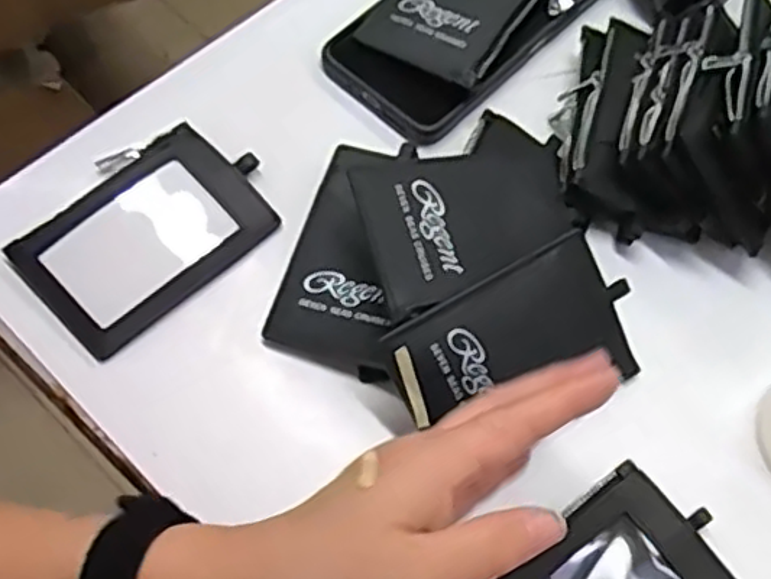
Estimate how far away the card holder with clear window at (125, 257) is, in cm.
38.8
